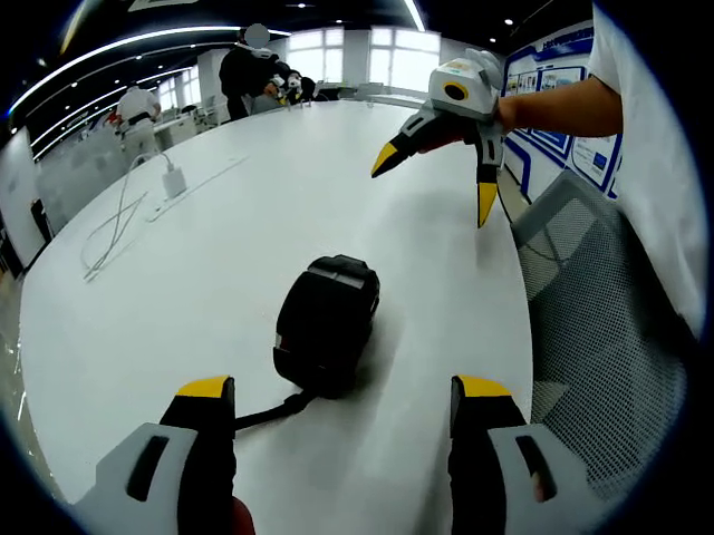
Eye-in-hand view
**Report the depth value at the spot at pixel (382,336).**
194 millimeters

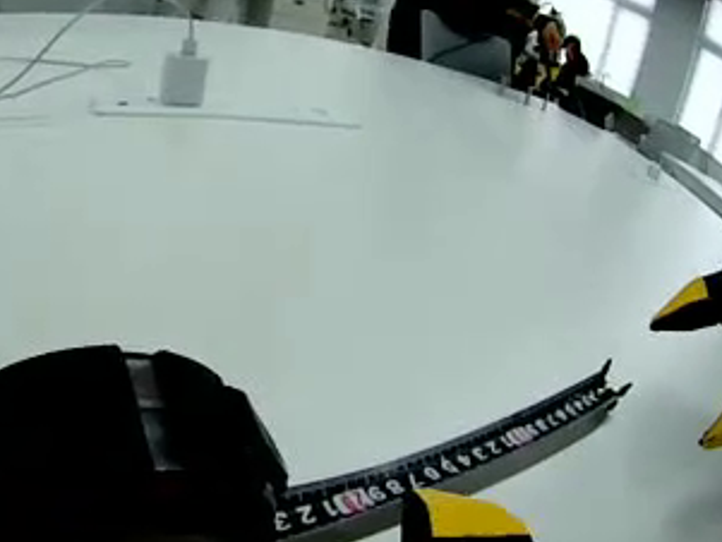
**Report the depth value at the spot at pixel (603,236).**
583 millimeters

